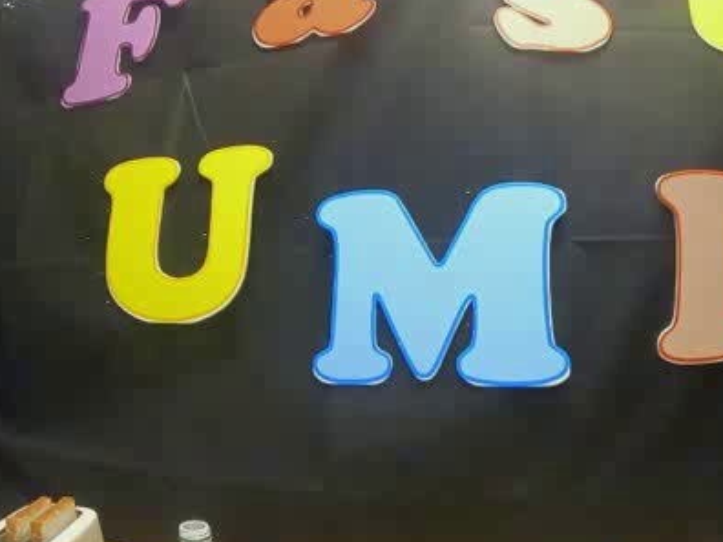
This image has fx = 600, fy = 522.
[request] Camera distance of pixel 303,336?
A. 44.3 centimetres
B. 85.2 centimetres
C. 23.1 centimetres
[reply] B. 85.2 centimetres
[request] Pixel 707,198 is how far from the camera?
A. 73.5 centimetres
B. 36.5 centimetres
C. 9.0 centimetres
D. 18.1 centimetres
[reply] A. 73.5 centimetres
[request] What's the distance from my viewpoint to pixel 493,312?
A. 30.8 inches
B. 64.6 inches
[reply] A. 30.8 inches
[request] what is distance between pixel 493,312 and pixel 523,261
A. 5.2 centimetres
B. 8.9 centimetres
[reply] B. 8.9 centimetres
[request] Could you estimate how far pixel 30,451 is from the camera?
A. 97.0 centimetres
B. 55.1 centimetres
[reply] A. 97.0 centimetres
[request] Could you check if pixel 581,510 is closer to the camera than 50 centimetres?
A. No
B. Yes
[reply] A. No
